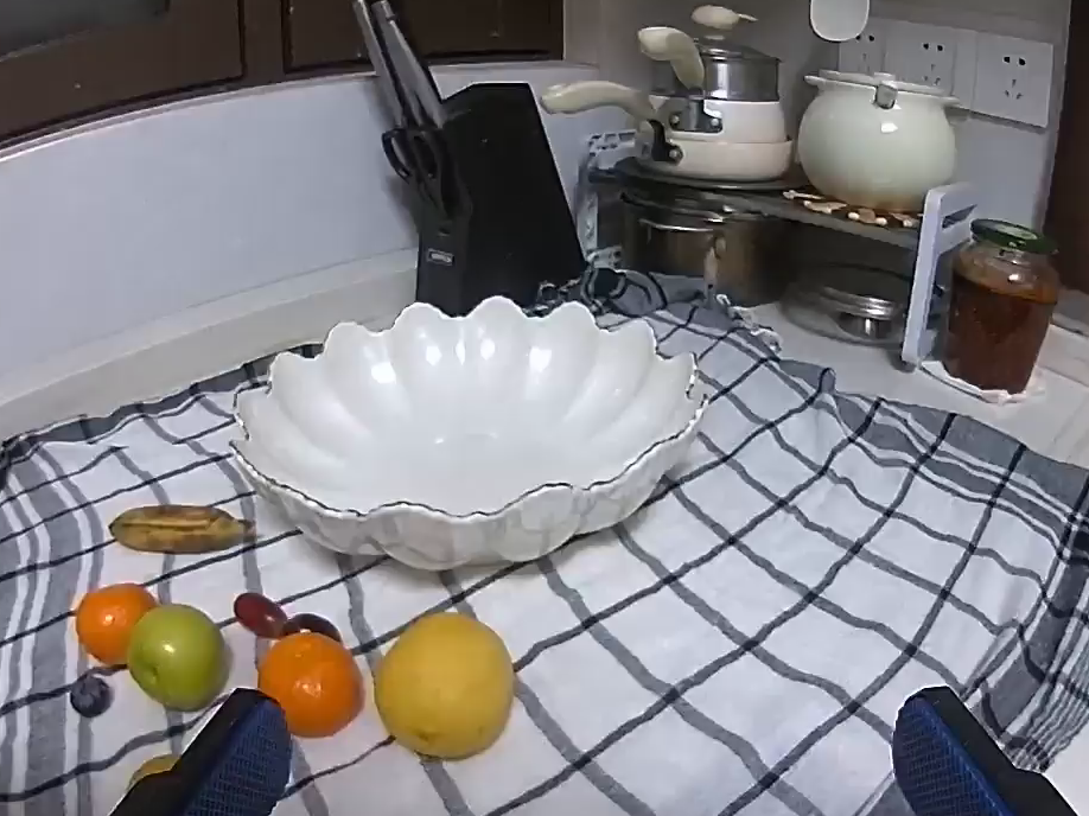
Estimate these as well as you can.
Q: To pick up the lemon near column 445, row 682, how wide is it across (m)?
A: about 0.054 meters
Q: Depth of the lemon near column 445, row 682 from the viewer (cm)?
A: about 26.5 centimeters
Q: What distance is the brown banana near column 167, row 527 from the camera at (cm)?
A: about 38.1 centimeters
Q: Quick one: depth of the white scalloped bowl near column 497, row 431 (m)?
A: about 0.510 meters
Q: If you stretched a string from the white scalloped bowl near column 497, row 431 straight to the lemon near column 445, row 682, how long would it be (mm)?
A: about 269 millimeters
